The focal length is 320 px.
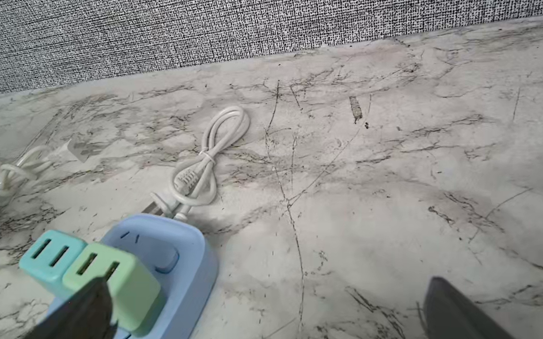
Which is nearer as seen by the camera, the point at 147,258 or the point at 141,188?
the point at 147,258

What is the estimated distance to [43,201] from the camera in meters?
0.367

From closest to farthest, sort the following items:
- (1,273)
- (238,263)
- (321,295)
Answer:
1. (321,295)
2. (238,263)
3. (1,273)

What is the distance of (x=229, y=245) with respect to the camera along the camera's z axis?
27.0cm

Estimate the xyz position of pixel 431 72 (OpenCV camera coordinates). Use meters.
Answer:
(0.183, -0.105, 0.351)

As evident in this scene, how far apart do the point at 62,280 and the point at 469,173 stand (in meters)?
0.290

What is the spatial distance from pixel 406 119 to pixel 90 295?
29.9 centimetres

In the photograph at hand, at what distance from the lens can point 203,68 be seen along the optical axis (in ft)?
1.650

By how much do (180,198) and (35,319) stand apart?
0.136m

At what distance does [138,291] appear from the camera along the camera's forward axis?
0.192 metres

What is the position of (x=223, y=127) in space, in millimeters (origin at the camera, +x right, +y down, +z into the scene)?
(-58, -49, 379)

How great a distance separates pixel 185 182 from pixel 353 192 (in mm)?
159

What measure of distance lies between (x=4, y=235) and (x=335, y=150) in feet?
1.157

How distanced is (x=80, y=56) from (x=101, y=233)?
0.446m

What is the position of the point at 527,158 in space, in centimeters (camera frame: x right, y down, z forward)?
(20.1, -1.0, 25.2)

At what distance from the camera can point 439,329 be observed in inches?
3.82

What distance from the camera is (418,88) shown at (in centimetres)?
33.8

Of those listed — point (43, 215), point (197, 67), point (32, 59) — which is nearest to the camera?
point (43, 215)

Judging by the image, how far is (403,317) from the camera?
0.206 m

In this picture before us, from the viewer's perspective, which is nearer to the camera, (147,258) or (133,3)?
(147,258)

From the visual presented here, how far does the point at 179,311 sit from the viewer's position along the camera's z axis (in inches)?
8.50

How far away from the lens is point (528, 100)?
29.0cm

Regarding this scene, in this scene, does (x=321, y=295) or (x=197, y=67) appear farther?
(x=197, y=67)
